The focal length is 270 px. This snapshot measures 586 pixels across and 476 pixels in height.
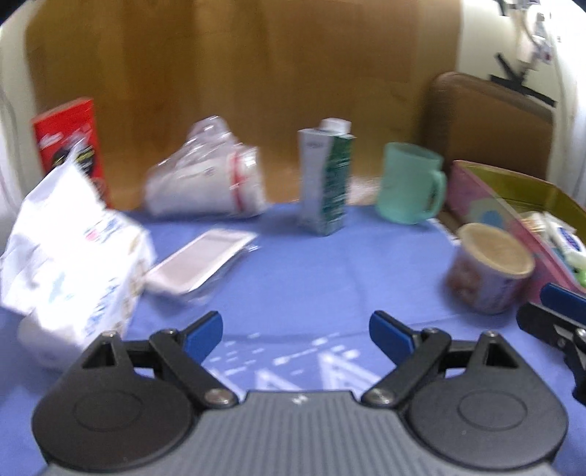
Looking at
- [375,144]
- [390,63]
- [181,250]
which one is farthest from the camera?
[375,144]

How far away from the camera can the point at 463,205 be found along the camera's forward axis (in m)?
0.346

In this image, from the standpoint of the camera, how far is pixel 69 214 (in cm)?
16.3

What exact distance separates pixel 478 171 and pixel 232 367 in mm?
470

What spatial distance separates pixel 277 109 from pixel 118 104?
0.883 feet

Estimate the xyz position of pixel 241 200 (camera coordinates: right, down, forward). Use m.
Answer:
(-0.072, -0.062, 0.329)

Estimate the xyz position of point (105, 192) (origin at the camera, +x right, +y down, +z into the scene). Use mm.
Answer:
(-280, -85, 312)

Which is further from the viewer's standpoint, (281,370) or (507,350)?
(281,370)

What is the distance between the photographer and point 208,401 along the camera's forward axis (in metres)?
0.058

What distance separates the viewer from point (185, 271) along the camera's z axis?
0.232 metres

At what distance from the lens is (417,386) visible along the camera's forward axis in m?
0.064

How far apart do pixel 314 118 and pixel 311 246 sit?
213 millimetres

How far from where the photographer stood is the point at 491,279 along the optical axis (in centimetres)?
19.7

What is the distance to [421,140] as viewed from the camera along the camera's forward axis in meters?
0.398

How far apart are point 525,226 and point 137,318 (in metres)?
0.395

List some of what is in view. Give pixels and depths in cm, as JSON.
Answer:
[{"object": "white soft pack", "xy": [70, 256], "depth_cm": 15.6}]

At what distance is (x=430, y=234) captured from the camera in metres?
0.332

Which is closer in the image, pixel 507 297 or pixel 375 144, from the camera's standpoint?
pixel 507 297
